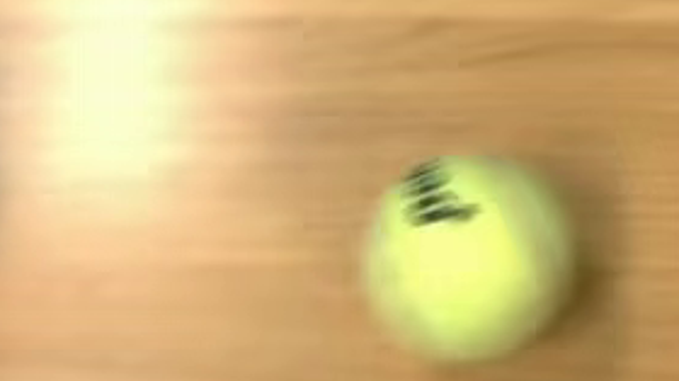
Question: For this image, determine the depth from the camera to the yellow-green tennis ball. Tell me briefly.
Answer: The yellow-green tennis ball sits 26.9 centimeters from the camera.

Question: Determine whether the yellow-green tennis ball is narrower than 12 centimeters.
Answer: yes

